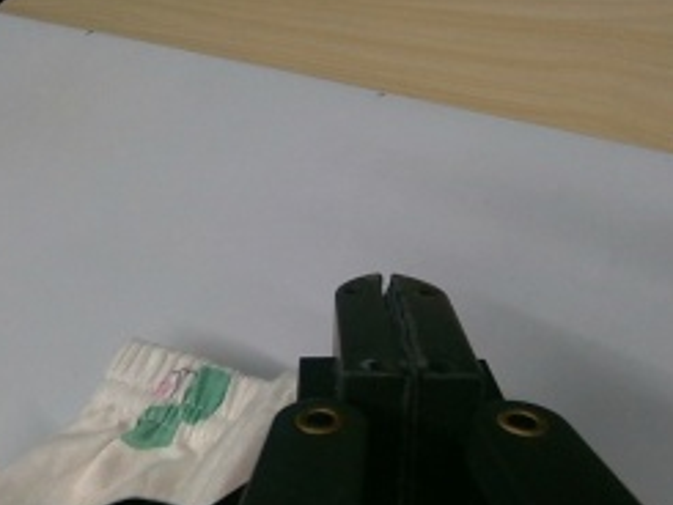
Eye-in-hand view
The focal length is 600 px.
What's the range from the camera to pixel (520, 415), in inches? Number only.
2.9
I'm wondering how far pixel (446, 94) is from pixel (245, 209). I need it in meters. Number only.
0.097
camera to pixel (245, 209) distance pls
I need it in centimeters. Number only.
20.5
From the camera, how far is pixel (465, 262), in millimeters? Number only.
164
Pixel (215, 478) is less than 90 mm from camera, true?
Nope.
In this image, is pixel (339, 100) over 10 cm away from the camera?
Yep.
